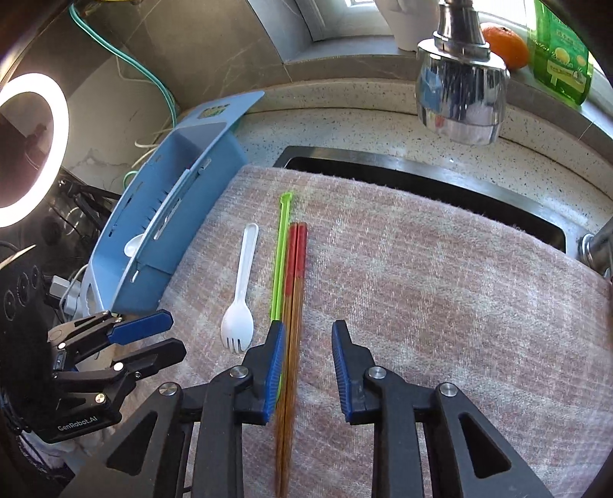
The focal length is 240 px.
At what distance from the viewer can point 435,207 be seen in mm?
154

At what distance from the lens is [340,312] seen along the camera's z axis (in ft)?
0.51

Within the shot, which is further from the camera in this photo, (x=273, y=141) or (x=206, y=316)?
(x=273, y=141)

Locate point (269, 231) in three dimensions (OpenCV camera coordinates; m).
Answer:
(-0.034, -0.030, 0.202)

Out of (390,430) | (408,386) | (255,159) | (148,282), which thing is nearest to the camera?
(390,430)

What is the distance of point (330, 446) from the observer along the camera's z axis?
122mm

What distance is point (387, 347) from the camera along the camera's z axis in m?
0.14

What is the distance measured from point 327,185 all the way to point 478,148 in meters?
0.19

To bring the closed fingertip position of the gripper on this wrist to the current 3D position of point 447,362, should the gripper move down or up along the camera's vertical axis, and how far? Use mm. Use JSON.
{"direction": "down", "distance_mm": 22}

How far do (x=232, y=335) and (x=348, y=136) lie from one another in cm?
25.9

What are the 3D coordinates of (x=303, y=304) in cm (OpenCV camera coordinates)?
(-0.3, 2.7, 16.7)

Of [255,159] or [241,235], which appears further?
[255,159]

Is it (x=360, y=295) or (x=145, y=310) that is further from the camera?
(x=145, y=310)

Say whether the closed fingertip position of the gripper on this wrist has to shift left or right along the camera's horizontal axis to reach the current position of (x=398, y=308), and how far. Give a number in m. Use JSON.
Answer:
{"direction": "right", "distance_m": 0.056}

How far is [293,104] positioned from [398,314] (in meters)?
0.35

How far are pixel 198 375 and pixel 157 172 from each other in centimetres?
31.8

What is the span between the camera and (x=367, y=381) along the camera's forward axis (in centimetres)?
7.4

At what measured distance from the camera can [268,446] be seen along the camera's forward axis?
0.438 ft

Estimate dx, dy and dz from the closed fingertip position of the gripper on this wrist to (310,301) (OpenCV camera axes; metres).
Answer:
(0.000, -0.012, 0.036)

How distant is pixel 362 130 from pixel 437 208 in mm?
171

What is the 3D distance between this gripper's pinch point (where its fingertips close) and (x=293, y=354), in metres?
0.03

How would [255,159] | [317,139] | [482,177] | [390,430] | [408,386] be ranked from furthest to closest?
[255,159]
[317,139]
[482,177]
[408,386]
[390,430]

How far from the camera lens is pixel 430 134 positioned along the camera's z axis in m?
0.22

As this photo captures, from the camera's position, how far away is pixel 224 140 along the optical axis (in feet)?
0.74

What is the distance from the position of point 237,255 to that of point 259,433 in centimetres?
15.0

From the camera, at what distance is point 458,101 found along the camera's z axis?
0.07 metres

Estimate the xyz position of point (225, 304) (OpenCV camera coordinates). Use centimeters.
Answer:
(-7.0, 3.2, 19.1)
